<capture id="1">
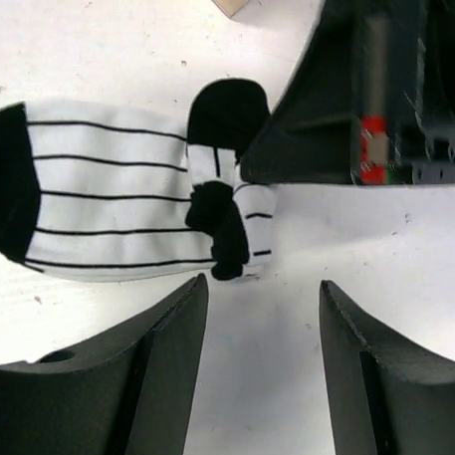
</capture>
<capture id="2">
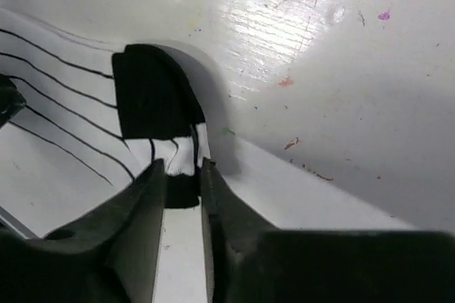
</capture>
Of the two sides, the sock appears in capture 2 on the left.
